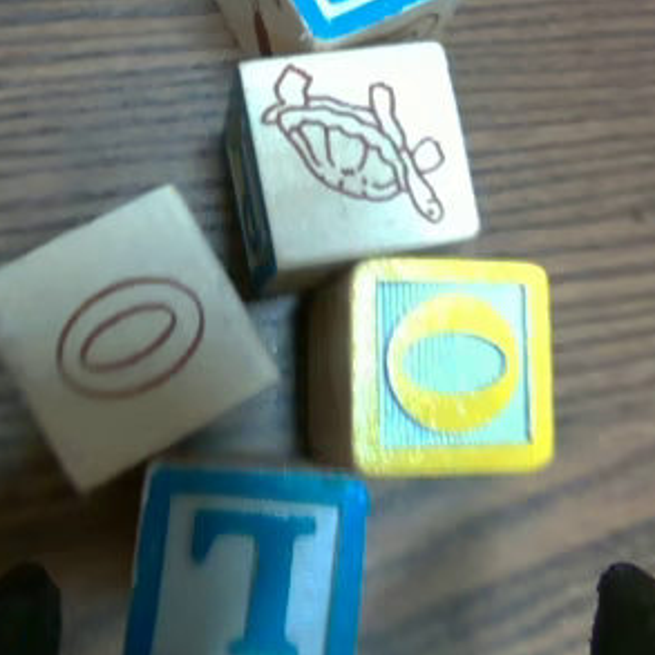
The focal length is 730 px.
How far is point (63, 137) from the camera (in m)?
0.12
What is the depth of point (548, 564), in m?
0.13
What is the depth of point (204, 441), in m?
0.12
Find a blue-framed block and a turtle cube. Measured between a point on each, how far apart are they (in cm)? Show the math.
Blue-framed block: pixel (345, 1), depth ~ 10.1 cm
Turtle cube: pixel (345, 126), depth ~ 10.0 cm
Difference across the image ~ 1.8 cm
Depth difference = 10.1 - 10.0 = 0.1 cm
Total distance = sqrt(difference across the image**2 + depth difference**2) = sqrt(1.8**2 + 0.1**2) = 1.8 cm
